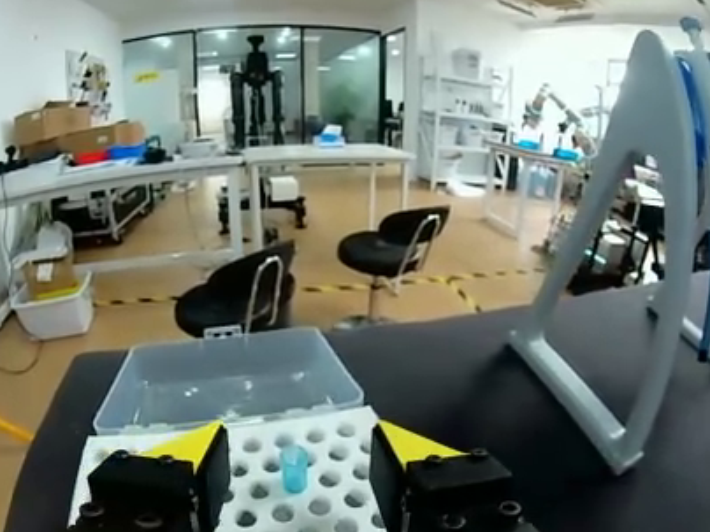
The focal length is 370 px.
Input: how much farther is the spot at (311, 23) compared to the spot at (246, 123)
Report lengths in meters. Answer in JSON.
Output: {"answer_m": 1.98}
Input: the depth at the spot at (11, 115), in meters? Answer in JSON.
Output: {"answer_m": 1.72}
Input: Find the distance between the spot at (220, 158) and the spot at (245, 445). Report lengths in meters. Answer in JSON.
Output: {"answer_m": 1.50}
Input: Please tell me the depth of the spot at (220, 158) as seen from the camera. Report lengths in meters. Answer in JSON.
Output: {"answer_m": 1.45}
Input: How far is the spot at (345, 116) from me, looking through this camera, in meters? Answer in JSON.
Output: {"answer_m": 5.57}
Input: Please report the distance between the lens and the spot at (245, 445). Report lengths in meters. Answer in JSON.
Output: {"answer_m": 0.14}
